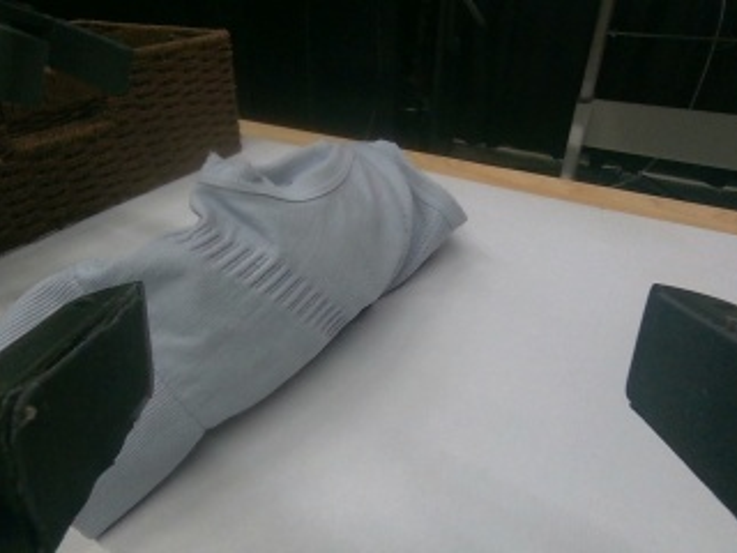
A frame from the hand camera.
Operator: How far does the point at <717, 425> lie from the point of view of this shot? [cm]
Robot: Approximately 7.2 cm.
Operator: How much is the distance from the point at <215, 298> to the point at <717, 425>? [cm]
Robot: It comes to 15.3 cm.
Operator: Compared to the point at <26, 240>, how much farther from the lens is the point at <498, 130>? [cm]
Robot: The point at <498, 130> sits 178.3 cm further back.
